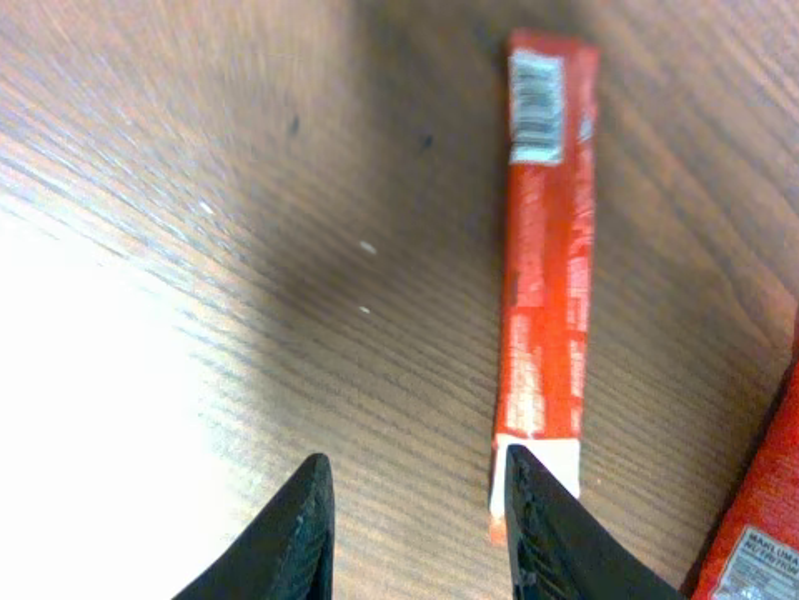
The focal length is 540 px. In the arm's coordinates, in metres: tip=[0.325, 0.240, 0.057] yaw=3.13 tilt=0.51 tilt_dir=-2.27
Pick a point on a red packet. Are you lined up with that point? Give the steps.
Red packet: pixel (553, 65)
Going straight down, the gripper lands at: (333, 410)
Gap right in the image ≈ 0.067 m
Gap up in the image ≈ 0.103 m
Image right, in the arm's axes = (cos(yaw), sin(yaw)) = (cos(3.13), sin(3.13)) = (-1.000, 0.012)
Image up, in the arm's axes = (-sin(yaw), cos(yaw)) = (-0.012, -1.000)
Move = gap right * image right + gap up * image up = 0.067 * (-1.000, 0.012) + 0.103 * (-0.012, -1.000) = (-0.068, -0.102) m
New position = tip + move = (0.325, 0.240) + (-0.068, -0.102) = (0.257, 0.138) m
Distance to move = sqrt((-0.068)^2 + (-0.102)^2) = 0.123 m
Lined up (within 0.02 m)? 0.123 >= 0.02, so no
